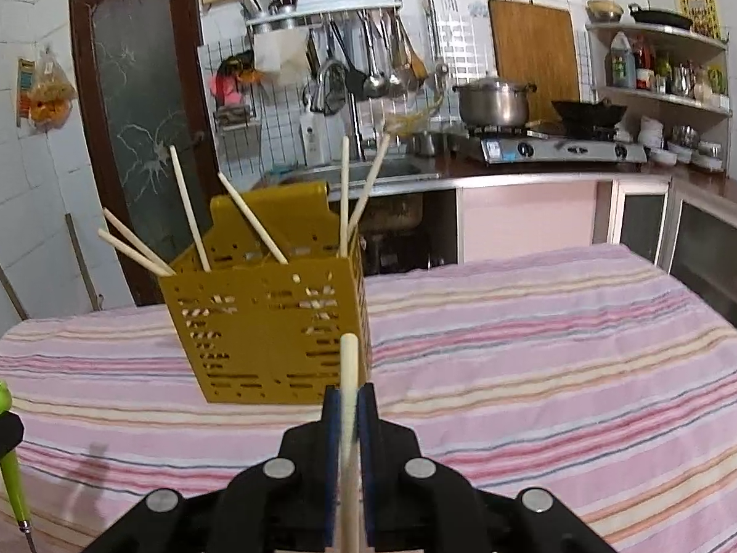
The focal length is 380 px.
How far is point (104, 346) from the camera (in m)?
0.414
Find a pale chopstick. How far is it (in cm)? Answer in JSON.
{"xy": [237, 198], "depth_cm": 30.5}
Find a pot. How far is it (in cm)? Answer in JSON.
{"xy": [490, 100], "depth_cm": 103.3}
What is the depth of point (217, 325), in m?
0.280
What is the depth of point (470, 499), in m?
0.068
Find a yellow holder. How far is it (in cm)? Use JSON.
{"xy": [260, 326], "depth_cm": 27.6}
